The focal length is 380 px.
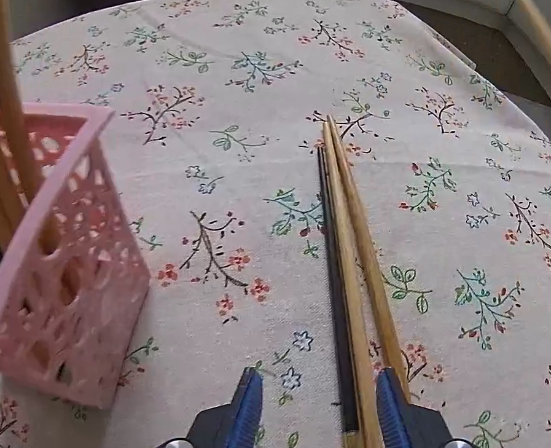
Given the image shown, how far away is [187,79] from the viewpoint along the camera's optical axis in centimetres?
25.3

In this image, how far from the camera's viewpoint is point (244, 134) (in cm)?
23.1

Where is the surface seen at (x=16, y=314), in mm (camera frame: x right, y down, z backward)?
(-62, 18, -73)

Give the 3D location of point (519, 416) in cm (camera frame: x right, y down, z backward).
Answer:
(12.4, 9.6, -14.6)

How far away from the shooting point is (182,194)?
0.666 ft

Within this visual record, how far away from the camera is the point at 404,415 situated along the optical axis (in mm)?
79

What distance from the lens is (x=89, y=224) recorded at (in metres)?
0.107

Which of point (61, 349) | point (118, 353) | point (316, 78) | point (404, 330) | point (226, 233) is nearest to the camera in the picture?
point (61, 349)

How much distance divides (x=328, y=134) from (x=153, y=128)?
11.1 cm

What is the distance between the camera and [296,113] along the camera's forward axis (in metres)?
0.245

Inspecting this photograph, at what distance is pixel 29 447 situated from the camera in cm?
12.6

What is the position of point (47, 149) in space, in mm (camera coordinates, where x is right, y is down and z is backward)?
(-75, -27, -107)

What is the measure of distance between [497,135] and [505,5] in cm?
101.4

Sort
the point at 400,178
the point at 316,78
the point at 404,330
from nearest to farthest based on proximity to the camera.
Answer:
1. the point at 404,330
2. the point at 400,178
3. the point at 316,78

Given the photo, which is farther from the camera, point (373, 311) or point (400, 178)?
point (400, 178)

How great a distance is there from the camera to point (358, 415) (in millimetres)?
146

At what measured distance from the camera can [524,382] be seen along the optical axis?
156 mm

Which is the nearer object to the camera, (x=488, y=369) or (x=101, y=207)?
(x=101, y=207)

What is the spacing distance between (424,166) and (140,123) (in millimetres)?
184

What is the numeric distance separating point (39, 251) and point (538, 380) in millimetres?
229

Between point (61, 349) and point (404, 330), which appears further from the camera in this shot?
point (404, 330)

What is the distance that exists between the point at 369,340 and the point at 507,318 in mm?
85

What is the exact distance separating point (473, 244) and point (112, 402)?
0.685 ft
